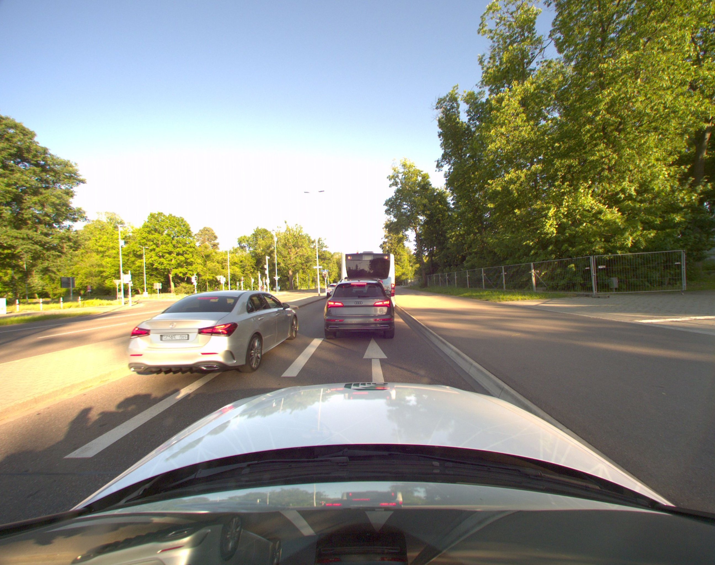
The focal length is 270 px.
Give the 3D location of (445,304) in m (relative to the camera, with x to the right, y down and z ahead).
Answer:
(4.40, 1.23, 14.22)

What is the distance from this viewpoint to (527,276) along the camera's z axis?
1812 centimetres

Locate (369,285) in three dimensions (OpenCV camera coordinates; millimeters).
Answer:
(186, 107, 7091)

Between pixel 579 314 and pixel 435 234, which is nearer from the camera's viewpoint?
pixel 579 314

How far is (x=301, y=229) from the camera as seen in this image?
69783 mm

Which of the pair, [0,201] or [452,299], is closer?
[452,299]

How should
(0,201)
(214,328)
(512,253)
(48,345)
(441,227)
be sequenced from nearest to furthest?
1. (214,328)
2. (48,345)
3. (512,253)
4. (0,201)
5. (441,227)

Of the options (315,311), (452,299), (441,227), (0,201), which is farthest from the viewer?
(441,227)

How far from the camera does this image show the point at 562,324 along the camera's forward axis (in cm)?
703

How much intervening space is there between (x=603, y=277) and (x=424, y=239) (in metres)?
30.1

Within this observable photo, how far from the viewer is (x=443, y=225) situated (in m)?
39.0

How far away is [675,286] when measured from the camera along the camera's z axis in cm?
1492

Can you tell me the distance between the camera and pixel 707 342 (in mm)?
4651

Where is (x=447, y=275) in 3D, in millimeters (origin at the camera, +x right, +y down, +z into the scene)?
(10567, -653, 33503)

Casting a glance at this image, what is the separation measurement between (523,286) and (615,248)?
694 cm

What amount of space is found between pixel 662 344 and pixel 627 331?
46.5 inches

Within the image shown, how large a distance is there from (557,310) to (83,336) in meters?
15.9

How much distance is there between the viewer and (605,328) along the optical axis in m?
6.18

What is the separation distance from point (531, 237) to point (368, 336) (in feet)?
51.0

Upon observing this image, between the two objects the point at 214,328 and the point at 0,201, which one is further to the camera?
the point at 0,201

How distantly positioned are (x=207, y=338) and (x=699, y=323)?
1025cm

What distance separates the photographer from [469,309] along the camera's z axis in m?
11.3

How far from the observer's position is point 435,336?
672cm
